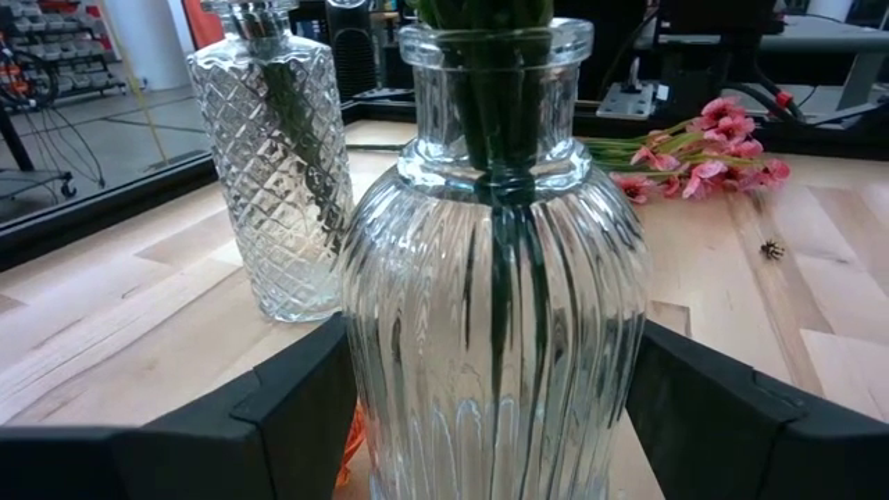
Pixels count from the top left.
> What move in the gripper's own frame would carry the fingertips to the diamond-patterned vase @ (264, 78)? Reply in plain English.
The fingertips need to go 77 millimetres left, 60 millimetres up and 77 millimetres forward.
